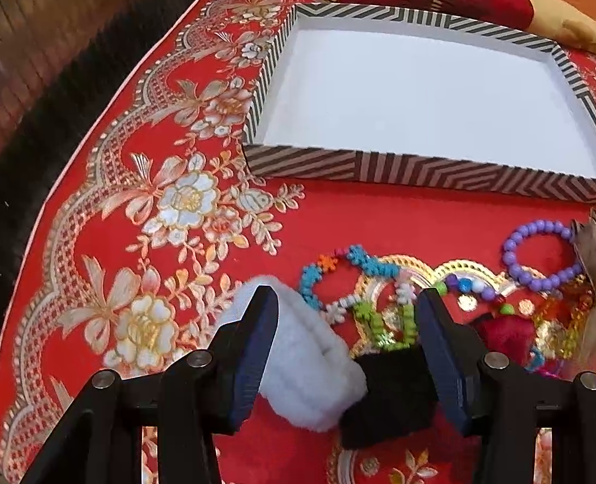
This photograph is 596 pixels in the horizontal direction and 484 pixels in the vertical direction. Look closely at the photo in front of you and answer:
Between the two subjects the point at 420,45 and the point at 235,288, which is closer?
the point at 235,288

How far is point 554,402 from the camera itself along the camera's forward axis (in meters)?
0.058

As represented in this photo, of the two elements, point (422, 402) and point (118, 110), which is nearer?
point (422, 402)

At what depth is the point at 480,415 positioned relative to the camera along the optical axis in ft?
0.204

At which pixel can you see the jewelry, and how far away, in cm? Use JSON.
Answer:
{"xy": [465, 296], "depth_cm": 19.4}

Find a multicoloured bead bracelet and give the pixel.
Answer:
(350, 285)

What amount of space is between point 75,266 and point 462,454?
1.004ft

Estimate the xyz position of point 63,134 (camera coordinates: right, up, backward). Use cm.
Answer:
(-33.4, 13.9, -37.0)

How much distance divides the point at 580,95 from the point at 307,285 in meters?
0.345

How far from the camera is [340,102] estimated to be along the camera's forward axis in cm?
27.6

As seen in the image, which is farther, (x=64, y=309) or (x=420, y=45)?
(x=420, y=45)

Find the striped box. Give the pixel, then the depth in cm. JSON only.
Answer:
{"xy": [437, 173], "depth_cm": 21.2}

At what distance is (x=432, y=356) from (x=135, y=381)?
3.48 inches

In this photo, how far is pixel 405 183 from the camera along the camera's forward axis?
22.8cm

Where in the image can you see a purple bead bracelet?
(541, 255)

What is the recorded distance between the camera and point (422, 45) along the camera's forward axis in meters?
0.309

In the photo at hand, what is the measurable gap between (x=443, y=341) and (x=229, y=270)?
0.159 metres

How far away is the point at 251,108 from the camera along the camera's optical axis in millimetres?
231

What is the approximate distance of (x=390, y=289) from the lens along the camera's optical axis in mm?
203

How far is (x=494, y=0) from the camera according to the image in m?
0.299

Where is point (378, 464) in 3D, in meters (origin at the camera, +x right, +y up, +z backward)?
(0.041, -0.128, -0.159)
